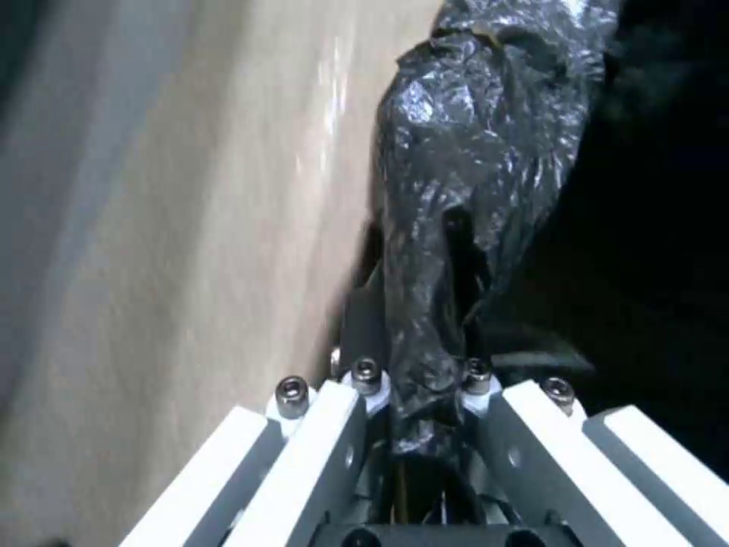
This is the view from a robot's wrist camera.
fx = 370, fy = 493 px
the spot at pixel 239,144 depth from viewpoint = 0.460 meters
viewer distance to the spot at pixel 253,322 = 0.404 meters
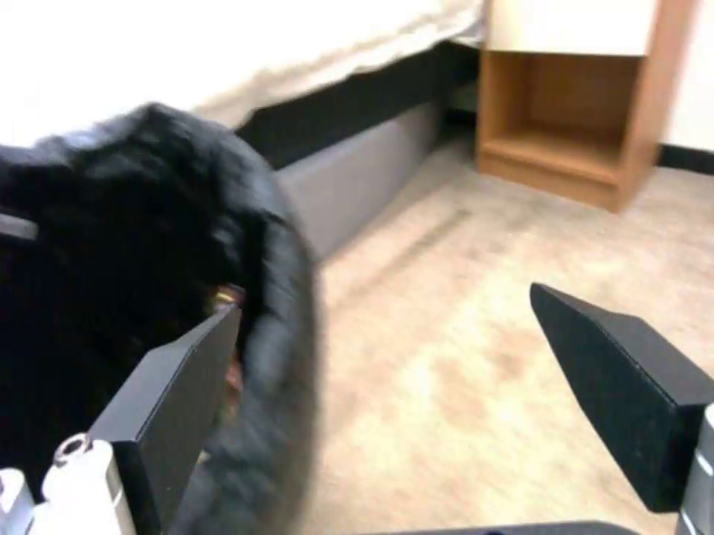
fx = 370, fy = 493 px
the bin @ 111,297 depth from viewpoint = 0.308 meters
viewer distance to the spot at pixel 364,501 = 0.459 meters
